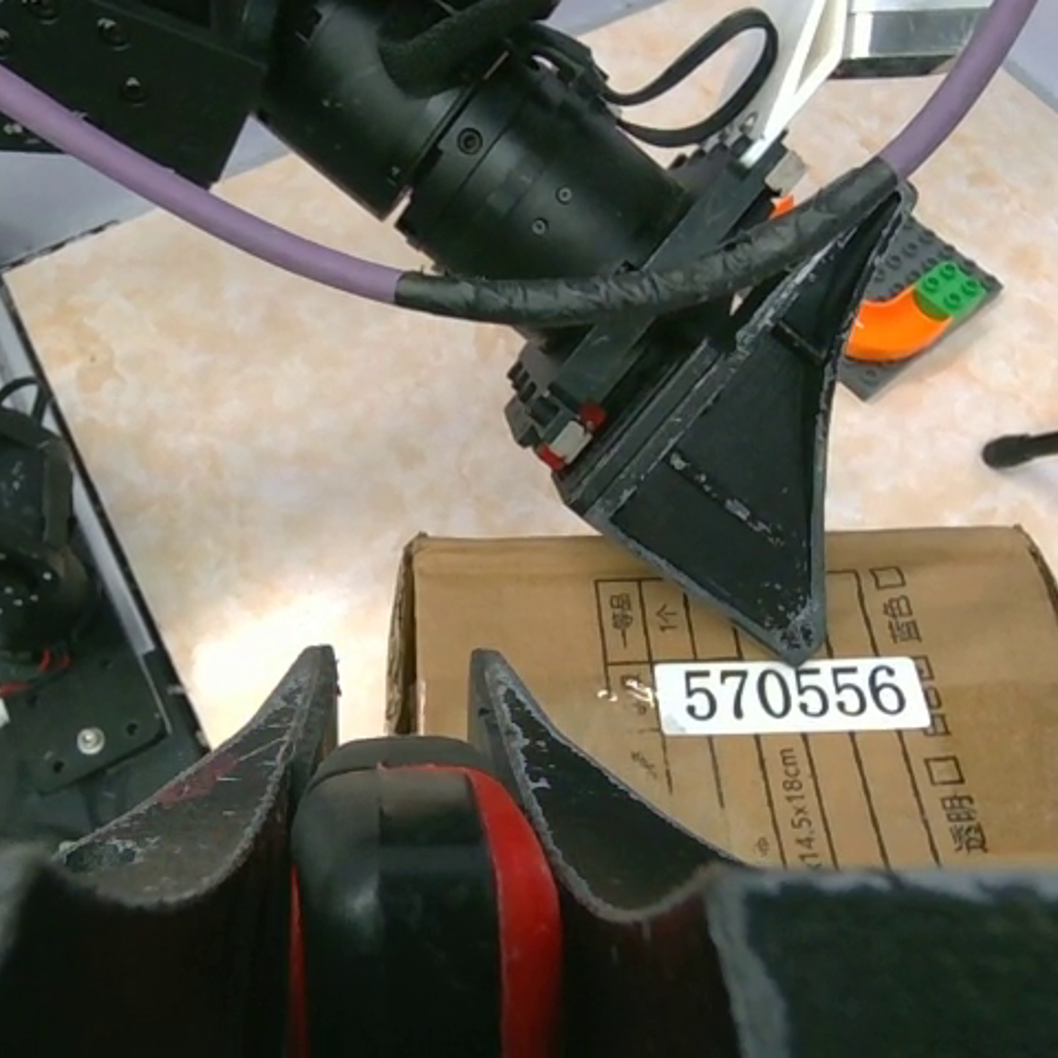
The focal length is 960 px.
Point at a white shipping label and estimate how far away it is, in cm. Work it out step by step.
Pixel: (847, 693)
Edges: (655, 699), (922, 694)
Size in the image = √((922 - 655)² + (699 - 694)²) = 267 px
True size ≈ 7.1 cm
Depth = focal length × true size / size in the image = 960 × 7.1 / 267 = 25.5 cm
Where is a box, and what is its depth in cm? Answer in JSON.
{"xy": [997, 787], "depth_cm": 23.9}
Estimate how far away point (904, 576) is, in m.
0.266
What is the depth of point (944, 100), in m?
0.174
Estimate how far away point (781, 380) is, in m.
0.224
